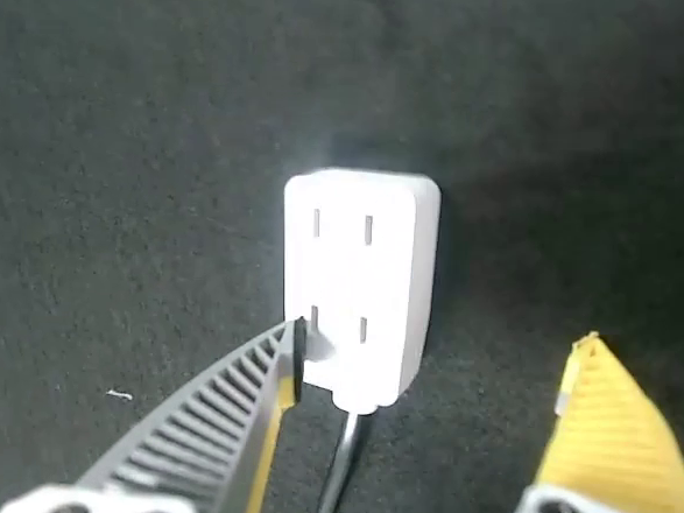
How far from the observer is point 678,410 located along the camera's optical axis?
0.417 feet

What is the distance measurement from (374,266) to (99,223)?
0.312 ft

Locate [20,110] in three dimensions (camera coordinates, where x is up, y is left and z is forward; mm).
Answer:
(47, 103, 167)

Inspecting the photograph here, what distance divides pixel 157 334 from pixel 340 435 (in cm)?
6.7

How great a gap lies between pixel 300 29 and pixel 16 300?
0.143m

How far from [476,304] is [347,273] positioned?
0.111ft

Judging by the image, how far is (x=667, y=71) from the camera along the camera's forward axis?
0.362 ft

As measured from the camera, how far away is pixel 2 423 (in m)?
0.212

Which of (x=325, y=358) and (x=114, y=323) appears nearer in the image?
(x=325, y=358)

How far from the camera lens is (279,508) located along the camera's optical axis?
17.5 centimetres

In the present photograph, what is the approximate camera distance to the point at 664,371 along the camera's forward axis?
12.6 cm

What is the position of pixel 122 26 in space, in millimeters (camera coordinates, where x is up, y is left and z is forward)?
(64, 61, 147)

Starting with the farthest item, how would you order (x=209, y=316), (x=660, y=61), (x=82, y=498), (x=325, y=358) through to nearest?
(x=209, y=316) → (x=325, y=358) → (x=660, y=61) → (x=82, y=498)

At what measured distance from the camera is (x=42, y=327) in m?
0.189

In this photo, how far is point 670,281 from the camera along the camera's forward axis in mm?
120

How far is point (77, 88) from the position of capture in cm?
15.8

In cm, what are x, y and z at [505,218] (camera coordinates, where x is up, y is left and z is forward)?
(0.9, -3.9, 12.8)

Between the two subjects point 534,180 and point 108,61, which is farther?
point 108,61

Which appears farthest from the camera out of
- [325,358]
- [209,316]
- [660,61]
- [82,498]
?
[209,316]

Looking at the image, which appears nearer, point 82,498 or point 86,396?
point 82,498

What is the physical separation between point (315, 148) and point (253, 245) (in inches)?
1.35

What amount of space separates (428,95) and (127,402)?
0.143 m

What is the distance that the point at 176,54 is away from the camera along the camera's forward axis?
0.143m
